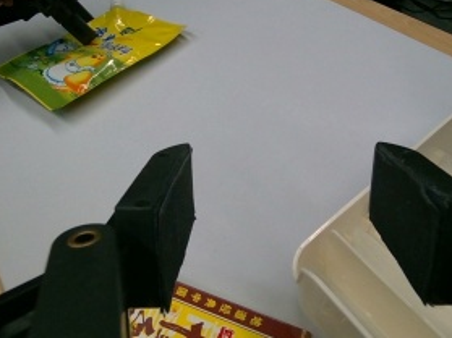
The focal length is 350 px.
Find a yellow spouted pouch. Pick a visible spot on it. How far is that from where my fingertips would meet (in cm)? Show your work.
Where the fingertips would meet: pixel (280, 164), depth ≈ 11.2 cm
Yellow spouted pouch: pixel (62, 68), depth ≈ 40.7 cm
Forward = object depth − fingertip depth = 40.7 − 11.2 = 29.5 cm
Right of the fingertips ≈ -22.9 cm
Down from the fingertips ≈ -9.4 cm
Distance = √(forward² + right² + down²) = √(29.5² + (-22.9)² + (-9.4)²) = 38.5 cm
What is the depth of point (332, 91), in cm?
39.7
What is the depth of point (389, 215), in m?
0.089
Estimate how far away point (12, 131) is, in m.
0.374
